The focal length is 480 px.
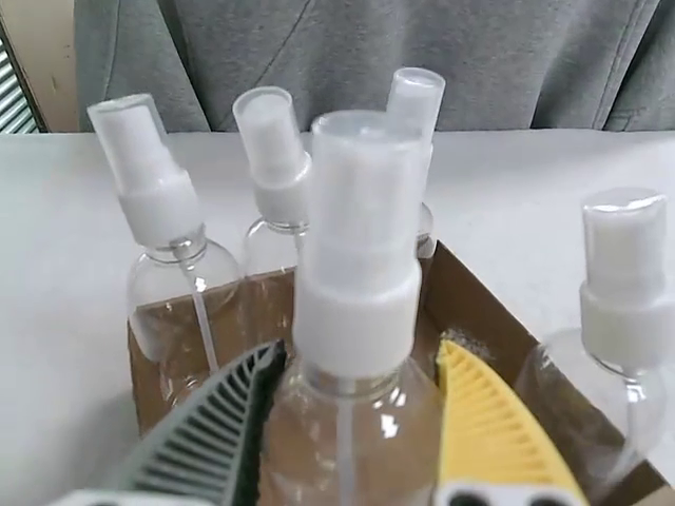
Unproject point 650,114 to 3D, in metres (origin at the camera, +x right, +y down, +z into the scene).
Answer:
(0.369, -0.156, 0.548)

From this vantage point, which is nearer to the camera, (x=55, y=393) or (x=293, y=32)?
(x=55, y=393)

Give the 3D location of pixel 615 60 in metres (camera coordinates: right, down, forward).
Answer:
(0.302, -0.199, 0.503)

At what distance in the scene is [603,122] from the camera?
1.835 ft

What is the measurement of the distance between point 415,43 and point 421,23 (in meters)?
0.020

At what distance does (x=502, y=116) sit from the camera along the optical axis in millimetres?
539

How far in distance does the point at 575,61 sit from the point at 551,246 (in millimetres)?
243

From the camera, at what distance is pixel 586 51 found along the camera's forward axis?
49.8 cm

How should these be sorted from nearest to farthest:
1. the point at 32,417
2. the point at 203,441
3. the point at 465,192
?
the point at 203,441, the point at 32,417, the point at 465,192

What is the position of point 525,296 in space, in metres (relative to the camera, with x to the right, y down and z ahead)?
(0.144, 0.034, 0.348)

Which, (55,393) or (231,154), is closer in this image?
(55,393)

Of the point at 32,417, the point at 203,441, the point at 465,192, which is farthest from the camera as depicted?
the point at 465,192

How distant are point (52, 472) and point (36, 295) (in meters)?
0.130

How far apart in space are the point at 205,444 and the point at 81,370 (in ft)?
0.832

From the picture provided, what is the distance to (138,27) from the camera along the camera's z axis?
443 millimetres

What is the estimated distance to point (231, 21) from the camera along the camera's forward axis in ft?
1.460

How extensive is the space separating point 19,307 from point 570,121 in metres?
0.573

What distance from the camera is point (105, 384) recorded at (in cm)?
29.0

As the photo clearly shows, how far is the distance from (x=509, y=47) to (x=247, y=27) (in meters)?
0.260

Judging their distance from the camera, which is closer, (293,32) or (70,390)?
(70,390)

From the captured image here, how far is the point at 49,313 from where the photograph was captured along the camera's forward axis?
32.2 centimetres

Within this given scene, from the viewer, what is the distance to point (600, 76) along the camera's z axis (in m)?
0.518

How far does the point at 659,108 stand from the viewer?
1.776ft
